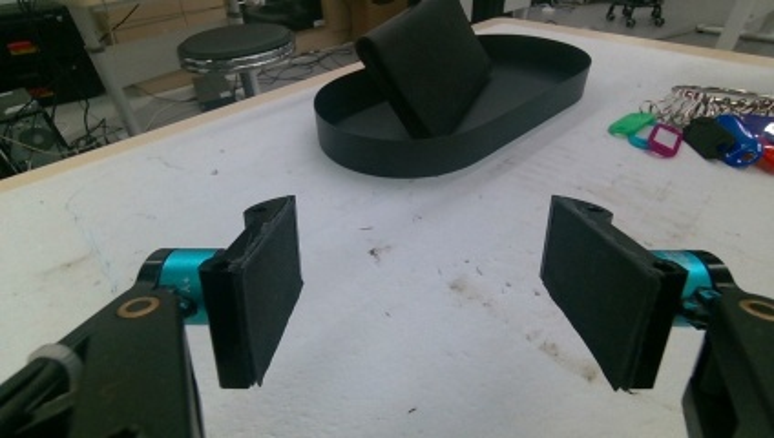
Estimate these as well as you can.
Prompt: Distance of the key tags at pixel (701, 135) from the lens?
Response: 29cm

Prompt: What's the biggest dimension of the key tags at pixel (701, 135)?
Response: 3cm

